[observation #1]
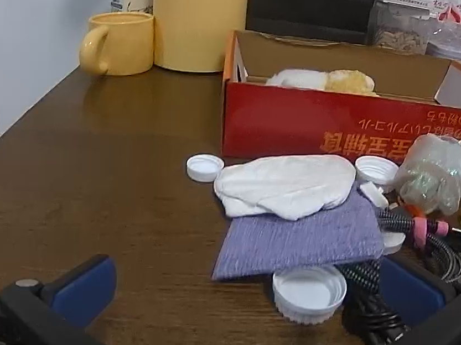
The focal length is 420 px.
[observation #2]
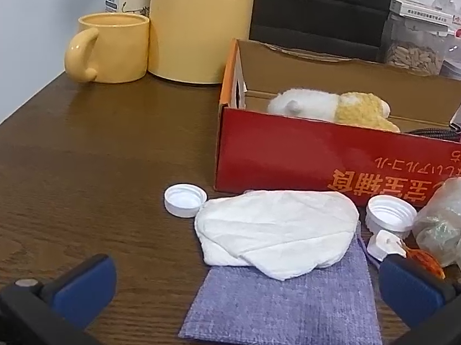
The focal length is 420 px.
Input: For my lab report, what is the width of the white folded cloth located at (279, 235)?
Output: 100 millimetres.
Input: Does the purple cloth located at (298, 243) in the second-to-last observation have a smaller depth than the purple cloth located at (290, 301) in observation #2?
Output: Nope.
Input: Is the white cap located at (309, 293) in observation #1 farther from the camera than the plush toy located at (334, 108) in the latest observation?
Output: Nope.
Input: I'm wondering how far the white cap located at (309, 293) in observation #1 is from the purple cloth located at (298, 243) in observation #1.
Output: 37 millimetres.
